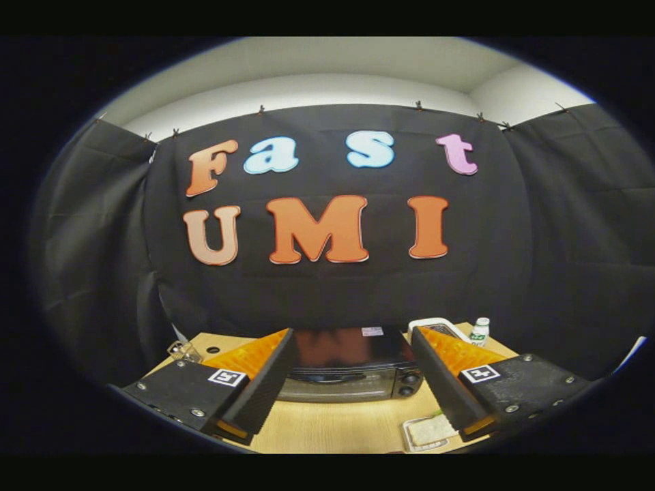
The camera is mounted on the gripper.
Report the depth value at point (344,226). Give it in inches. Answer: 30.6 inches
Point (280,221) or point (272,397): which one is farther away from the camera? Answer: point (280,221)
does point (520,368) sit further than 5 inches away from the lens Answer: no
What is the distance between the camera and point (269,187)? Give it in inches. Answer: 31.2 inches
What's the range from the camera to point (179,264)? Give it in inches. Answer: 32.6 inches
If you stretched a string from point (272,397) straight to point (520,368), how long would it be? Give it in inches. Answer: 4.6 inches
